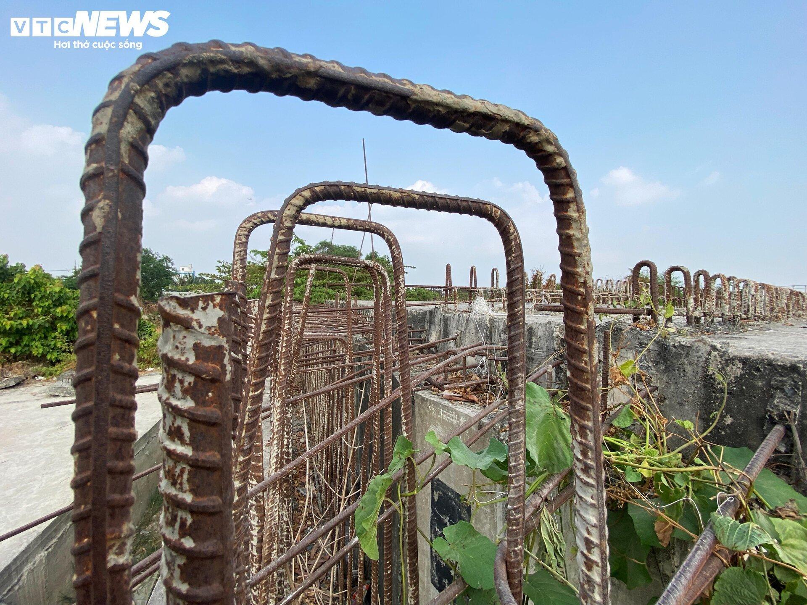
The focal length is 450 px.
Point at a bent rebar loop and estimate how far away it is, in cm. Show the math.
Location: (652, 285)
Edges: (640, 261), (656, 324)
Apparent span = sqrt((656 - 640)**2 + (324 - 261)**2) = 65 px
Real span ~ 24.0 cm
Distance = focal length * real span / apparent span = 450 * 24.0 / 65 = 166.2 cm
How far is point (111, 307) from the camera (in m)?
0.69
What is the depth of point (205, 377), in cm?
70.0
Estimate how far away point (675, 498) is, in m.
1.20
